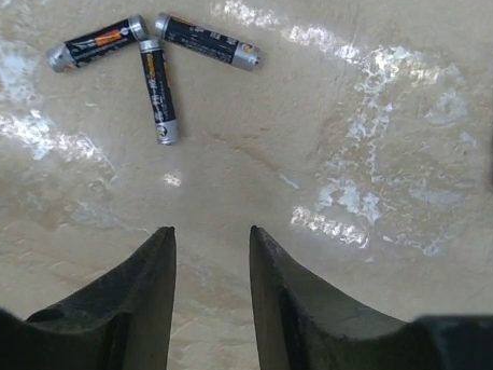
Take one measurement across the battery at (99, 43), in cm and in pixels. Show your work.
Real span ≈ 4.2 cm
Edge pixels: (50, 63), (145, 26)
Span in the image = sqrt((145 - 50)^2 + (63 - 26)^2) = 102 px
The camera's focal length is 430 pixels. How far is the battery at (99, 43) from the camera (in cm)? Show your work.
Distance from the camera = focal length * real span / span in the image = 430 * 4.2 / 102 = 17.7 cm
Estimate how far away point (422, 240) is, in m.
0.190
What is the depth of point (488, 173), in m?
0.180
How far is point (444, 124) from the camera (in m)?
0.176
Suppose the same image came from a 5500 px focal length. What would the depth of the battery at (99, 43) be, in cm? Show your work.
Distance from the camera = focal length * real span / span in the image = 5500 * 4.2 / 102 = 226.5 cm
